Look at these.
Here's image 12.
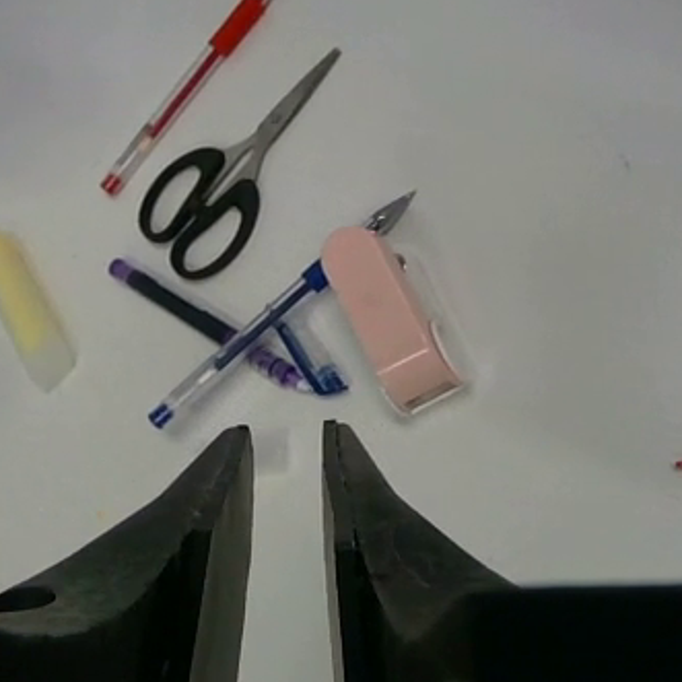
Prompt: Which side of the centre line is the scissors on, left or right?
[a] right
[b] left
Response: [b] left

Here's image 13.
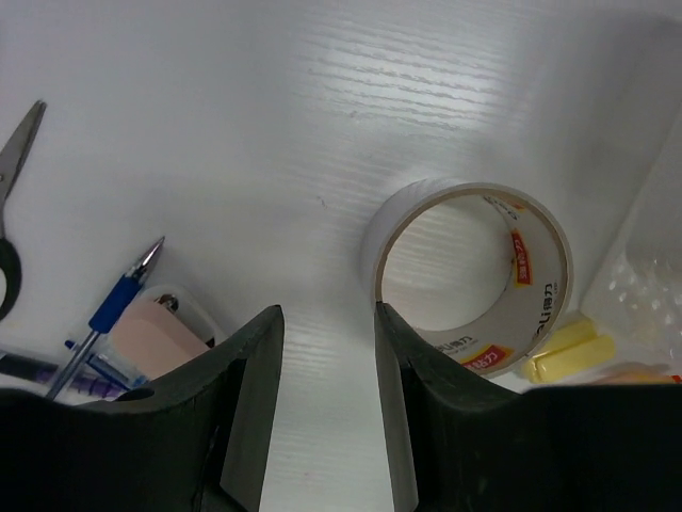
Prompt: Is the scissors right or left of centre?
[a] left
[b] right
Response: [a] left

